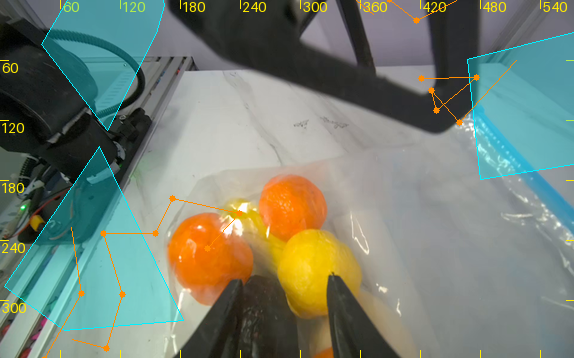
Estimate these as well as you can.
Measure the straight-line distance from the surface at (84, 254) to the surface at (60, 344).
about 0.073 m
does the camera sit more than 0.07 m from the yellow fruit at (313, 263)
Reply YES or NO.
YES
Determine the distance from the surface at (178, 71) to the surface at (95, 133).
about 0.256 m
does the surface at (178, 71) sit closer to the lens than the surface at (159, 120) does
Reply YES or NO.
NO
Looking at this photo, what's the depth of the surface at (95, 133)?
about 0.235 m
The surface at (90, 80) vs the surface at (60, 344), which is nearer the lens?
the surface at (60, 344)
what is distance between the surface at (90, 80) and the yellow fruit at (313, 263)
about 0.275 m
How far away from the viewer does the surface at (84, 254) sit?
about 0.212 m
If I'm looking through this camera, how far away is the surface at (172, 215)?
about 0.237 m
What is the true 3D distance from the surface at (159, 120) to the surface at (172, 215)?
about 0.182 m
